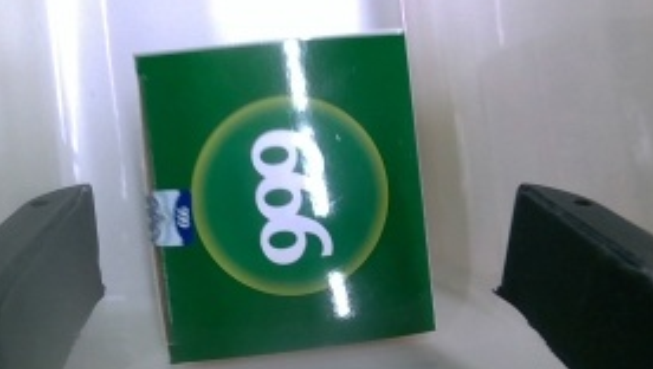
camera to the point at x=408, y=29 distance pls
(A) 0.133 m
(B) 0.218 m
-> (B)
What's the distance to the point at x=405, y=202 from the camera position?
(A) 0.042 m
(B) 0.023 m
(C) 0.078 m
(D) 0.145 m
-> (D)
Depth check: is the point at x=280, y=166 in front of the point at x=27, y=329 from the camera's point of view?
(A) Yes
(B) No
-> (B)
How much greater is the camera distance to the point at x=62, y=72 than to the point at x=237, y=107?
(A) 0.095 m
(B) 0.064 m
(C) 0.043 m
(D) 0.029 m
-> (B)
